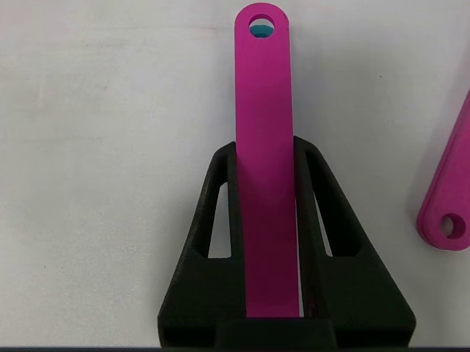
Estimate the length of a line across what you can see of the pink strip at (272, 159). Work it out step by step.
True size ≈ 1.9 cm
Endpoints: (237, 161), (293, 159)
Apparent size = sqrt((293 - 237)^2 + (161 - 159)^2) = 56 px
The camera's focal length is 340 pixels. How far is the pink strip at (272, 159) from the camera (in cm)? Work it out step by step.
Depth = focal length * true size / apparent size = 340 * 1.9 / 56 = 11.5 cm
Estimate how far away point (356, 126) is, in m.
0.134
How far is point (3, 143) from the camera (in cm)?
14.5
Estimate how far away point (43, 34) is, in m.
0.150
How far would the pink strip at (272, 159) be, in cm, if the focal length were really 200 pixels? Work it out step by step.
Depth = focal length * true size / apparent size = 200 * 1.9 / 56 = 6.8 cm
